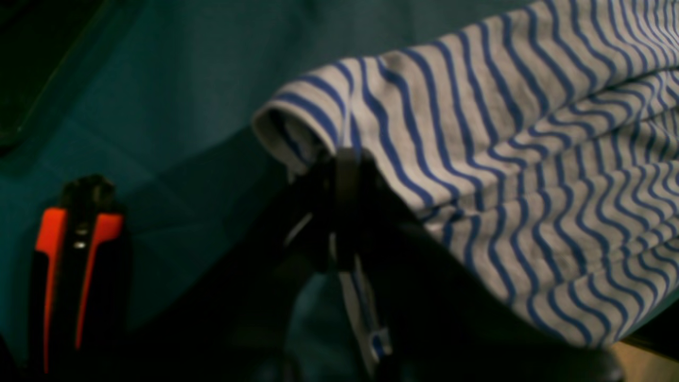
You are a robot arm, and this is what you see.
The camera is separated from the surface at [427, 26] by 17.7cm.
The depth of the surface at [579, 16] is 17.0cm.
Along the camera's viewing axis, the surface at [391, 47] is 17.4cm out.
